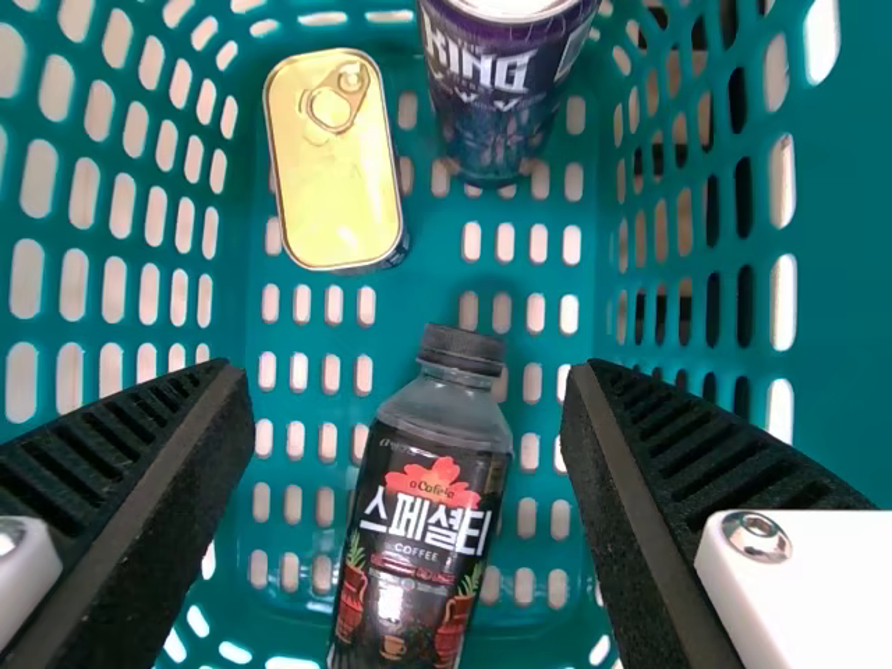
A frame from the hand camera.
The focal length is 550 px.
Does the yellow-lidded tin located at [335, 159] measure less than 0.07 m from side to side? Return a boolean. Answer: True
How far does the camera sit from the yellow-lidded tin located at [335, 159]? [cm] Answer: 24.7 cm.
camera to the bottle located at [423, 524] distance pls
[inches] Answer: 8.8 in.
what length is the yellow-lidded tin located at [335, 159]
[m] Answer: 0.102 m.
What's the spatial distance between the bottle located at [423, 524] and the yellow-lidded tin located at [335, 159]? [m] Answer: 0.165 m.
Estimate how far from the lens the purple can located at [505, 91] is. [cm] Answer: 17.5 cm.
